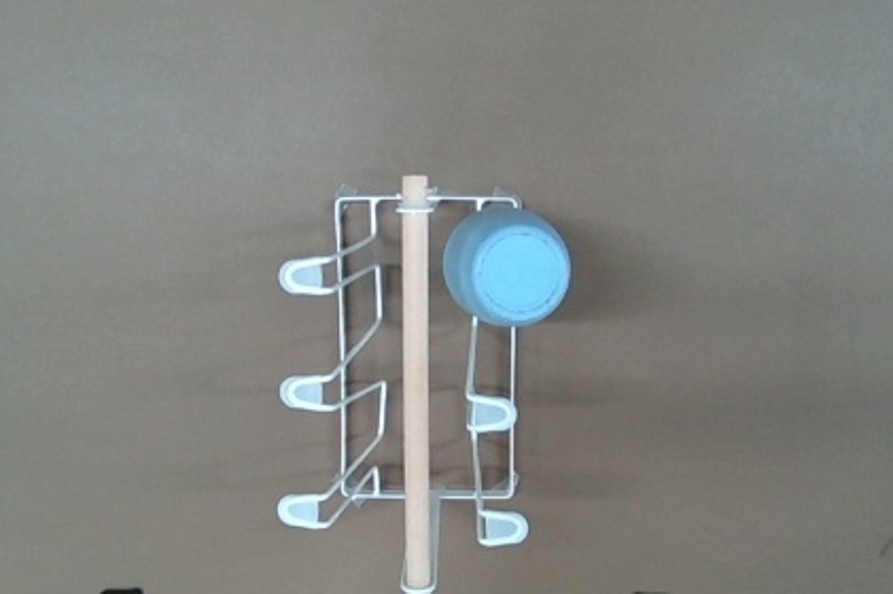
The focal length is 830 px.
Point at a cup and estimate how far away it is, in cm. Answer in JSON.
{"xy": [503, 268], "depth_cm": 44.8}
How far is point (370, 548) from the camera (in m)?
0.654
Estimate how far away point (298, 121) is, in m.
0.596
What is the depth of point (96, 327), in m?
0.628
